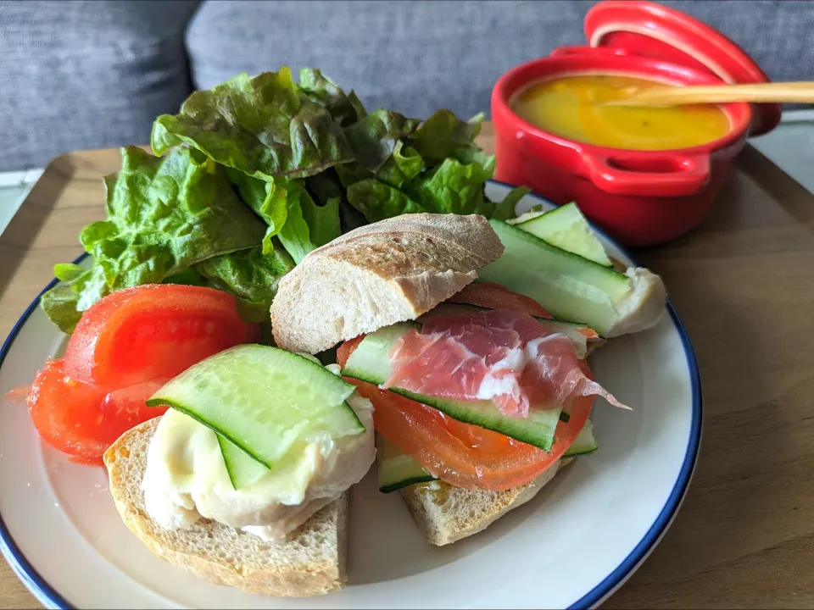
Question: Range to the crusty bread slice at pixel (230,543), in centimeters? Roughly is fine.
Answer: 27 centimeters

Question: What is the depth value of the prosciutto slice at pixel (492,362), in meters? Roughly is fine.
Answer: 0.28 meters

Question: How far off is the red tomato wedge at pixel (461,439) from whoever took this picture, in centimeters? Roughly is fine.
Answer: 29 centimeters

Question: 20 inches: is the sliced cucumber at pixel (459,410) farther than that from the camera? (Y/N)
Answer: N

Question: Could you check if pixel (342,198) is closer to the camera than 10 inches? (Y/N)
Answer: N

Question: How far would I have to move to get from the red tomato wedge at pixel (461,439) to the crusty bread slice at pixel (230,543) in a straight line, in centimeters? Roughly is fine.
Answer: 8 centimeters

